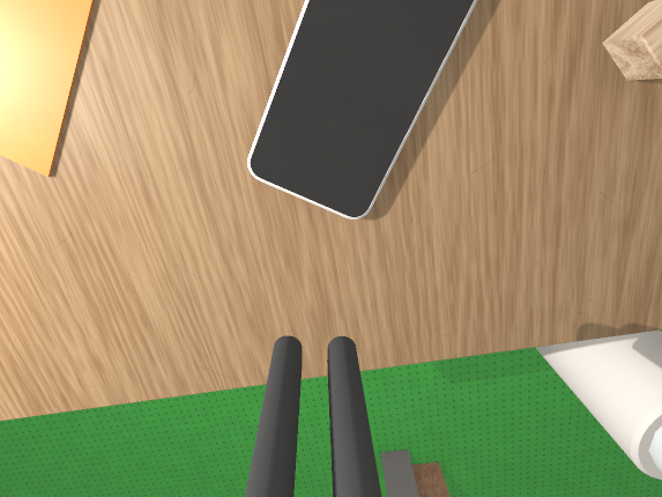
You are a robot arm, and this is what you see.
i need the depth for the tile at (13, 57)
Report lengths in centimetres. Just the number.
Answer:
18.9
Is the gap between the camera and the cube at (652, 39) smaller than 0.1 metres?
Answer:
No.
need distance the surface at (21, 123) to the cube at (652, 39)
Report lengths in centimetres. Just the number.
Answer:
32.5
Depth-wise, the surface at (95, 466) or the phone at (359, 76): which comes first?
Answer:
phone at (359, 76)
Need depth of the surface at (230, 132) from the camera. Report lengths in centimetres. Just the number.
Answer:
20.8
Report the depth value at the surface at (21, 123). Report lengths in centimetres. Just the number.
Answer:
20.2
